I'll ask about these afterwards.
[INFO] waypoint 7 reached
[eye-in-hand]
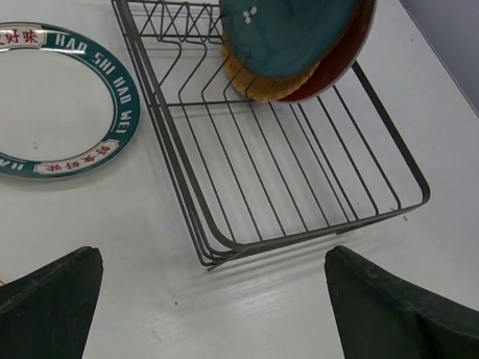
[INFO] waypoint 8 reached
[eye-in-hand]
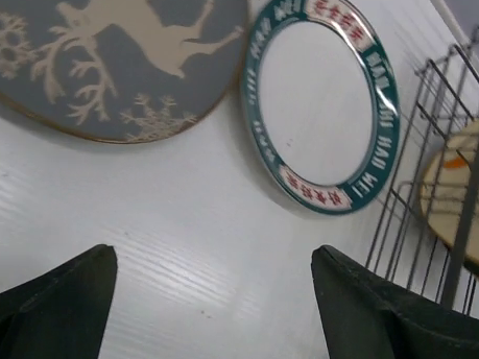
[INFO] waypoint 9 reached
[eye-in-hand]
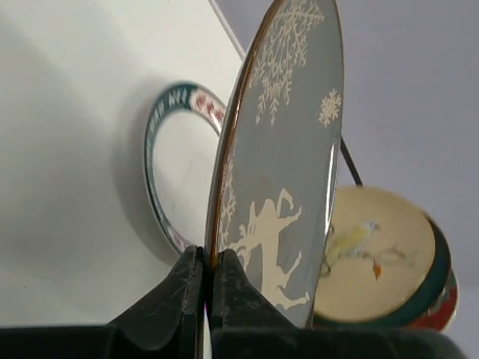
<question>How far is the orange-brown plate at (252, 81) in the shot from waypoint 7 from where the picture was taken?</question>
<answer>It's about 20.3 in away.</answer>
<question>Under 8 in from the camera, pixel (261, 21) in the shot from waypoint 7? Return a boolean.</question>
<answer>false</answer>
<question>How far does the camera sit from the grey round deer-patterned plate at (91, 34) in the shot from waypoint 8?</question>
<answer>Roughly 10.0 in from the viewpoint.</answer>
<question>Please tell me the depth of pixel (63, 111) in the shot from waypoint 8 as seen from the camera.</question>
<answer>The camera is 9.2 in from pixel (63, 111) in the shot from waypoint 8.</answer>
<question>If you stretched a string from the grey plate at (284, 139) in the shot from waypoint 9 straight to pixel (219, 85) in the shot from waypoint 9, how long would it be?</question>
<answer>Around 14.4 in.</answer>
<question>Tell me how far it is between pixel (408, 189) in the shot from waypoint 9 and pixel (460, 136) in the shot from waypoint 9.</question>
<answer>Roughly 5.9 in in a straight line.</answer>
